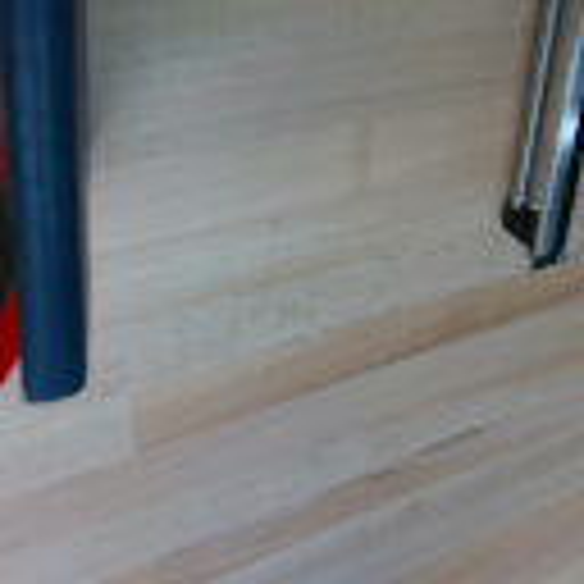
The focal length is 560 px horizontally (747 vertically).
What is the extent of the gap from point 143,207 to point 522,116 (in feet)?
0.856

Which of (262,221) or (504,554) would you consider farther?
(504,554)

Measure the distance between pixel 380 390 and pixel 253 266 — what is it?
0.140 metres

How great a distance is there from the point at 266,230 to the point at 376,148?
81 mm

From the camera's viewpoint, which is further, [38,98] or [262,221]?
[262,221]

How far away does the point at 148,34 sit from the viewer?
11.39 inches

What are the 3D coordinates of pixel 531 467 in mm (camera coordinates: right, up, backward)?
(230, -128, -548)

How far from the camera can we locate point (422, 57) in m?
0.350

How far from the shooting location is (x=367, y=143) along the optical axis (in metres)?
0.358

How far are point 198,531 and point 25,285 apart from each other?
0.278m

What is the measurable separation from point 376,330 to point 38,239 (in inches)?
11.15

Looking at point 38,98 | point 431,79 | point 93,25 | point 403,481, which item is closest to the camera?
point 38,98

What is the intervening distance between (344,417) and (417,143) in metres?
0.163

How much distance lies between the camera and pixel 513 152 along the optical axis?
40.2 centimetres

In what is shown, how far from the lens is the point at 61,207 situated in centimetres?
16.7

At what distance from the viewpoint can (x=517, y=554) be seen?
590 mm

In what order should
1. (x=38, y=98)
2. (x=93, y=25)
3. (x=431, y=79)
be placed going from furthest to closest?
(x=431, y=79) → (x=93, y=25) → (x=38, y=98)

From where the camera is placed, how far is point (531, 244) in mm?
387

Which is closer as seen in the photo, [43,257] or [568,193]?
[43,257]

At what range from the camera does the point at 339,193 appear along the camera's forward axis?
363 mm

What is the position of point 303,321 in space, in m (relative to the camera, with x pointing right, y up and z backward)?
(0.007, -0.016, -0.387)

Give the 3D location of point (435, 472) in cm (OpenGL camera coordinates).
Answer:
(12.5, -11.9, -49.5)

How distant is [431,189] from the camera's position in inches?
15.28
